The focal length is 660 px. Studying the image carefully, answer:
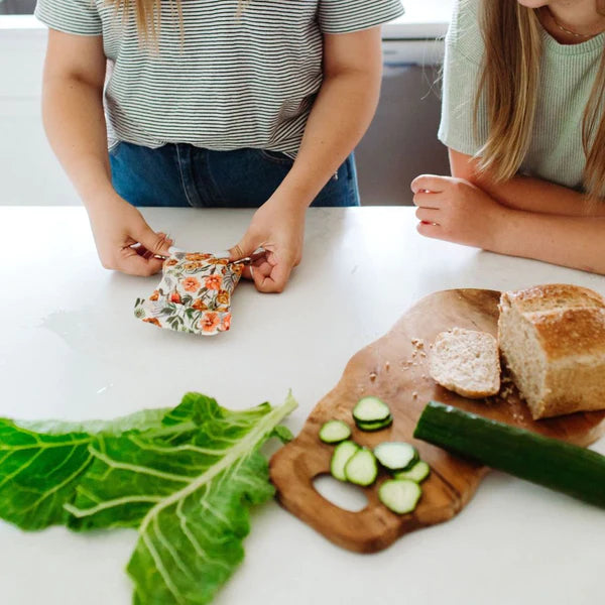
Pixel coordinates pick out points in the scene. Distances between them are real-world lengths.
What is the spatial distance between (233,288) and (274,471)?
385mm

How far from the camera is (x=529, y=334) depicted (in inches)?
34.0

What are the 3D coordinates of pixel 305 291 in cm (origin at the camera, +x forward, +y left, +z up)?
(108, 0, 2)

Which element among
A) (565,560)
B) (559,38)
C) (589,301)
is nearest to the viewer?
(565,560)

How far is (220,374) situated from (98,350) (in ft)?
0.63

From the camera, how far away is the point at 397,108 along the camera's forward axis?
7.17ft

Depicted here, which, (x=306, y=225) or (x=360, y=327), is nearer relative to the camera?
(x=360, y=327)

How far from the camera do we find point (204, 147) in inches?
49.2

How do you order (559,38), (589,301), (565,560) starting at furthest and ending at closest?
(559,38) > (589,301) > (565,560)

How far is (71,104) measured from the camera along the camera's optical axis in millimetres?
1196

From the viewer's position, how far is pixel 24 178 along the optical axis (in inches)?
87.9

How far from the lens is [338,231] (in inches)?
48.8

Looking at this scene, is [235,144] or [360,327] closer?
[360,327]

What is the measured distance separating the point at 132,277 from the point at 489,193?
0.66m

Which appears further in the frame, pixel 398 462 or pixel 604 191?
pixel 604 191

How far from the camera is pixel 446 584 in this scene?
66cm

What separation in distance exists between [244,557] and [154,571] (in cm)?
9

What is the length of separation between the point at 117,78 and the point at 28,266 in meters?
0.38

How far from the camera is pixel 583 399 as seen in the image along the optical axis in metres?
0.83

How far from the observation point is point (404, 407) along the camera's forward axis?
85 cm

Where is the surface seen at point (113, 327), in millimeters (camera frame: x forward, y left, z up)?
(1022, 292, -38)

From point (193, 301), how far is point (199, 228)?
0.93 ft

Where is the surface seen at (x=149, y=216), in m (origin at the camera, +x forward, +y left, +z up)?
(1.30, 0.30, 0.17)
